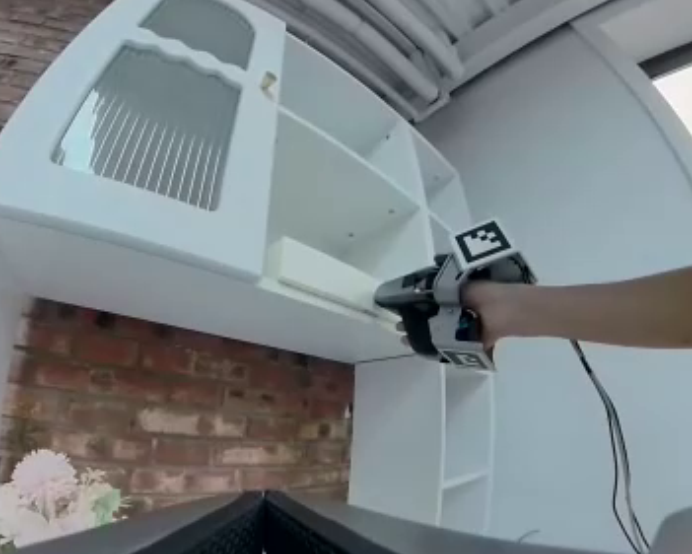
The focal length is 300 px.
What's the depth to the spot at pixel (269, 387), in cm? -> 62.9 centimeters
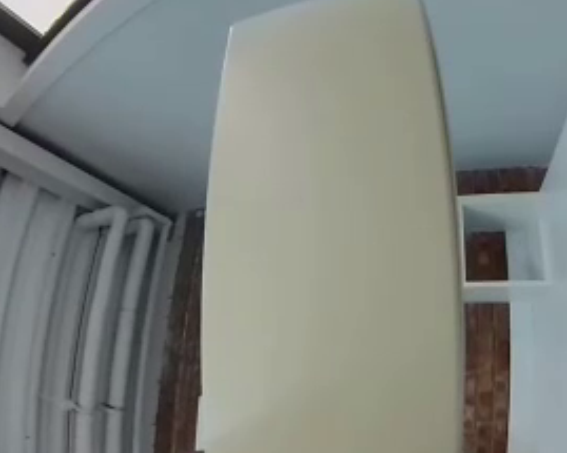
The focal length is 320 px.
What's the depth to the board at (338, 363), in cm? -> 6.2 centimeters
